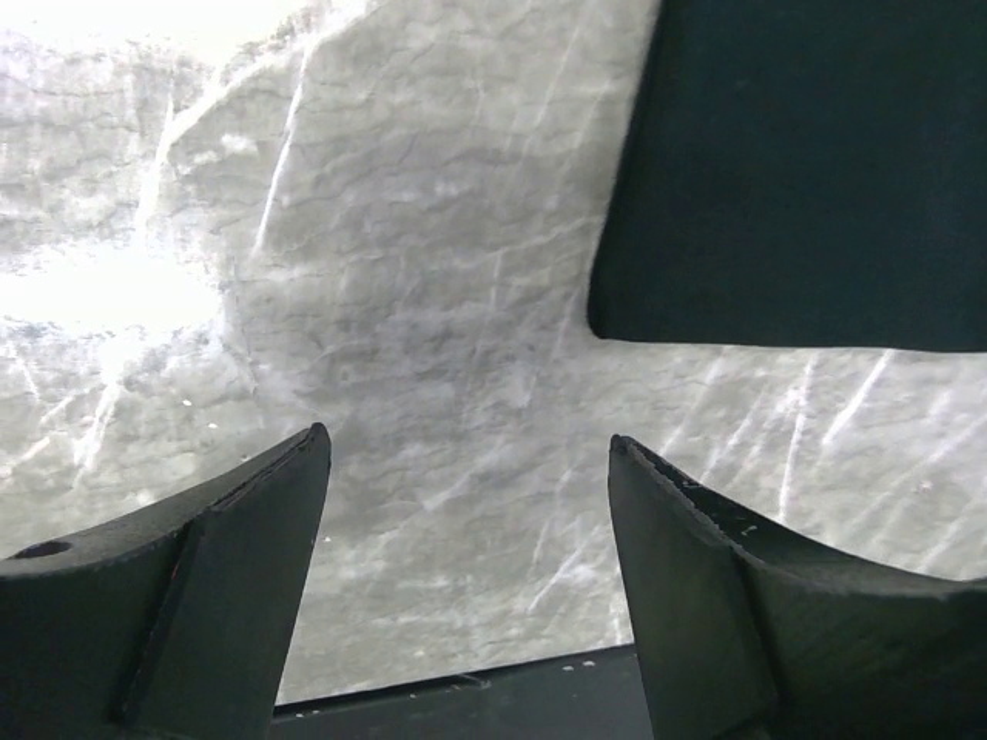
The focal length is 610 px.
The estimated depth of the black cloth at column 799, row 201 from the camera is 216 mm.
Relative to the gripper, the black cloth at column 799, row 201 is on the right.
